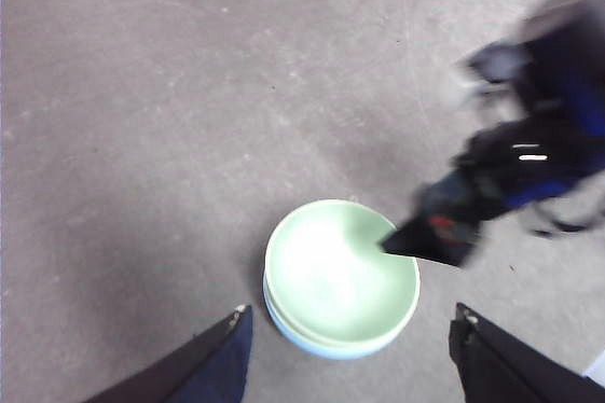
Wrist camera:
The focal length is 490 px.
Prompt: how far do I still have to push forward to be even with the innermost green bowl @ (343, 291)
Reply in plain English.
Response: Along the tool axis, the innermost green bowl @ (343, 291) sits beyond the tool tip by 32.8 cm.

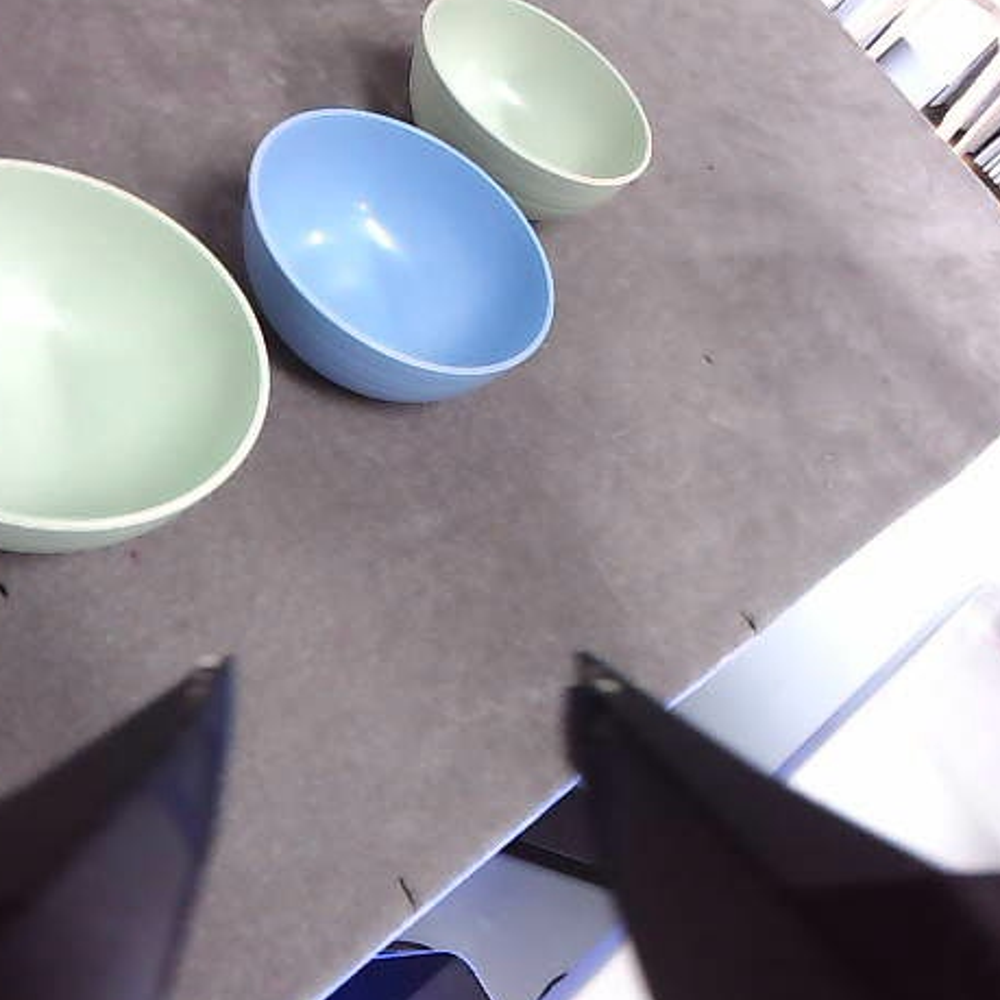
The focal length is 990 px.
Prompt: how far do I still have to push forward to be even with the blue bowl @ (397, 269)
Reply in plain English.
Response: Along the tool axis, the blue bowl @ (397, 269) sits beyond the tool tip by 36.5 cm.

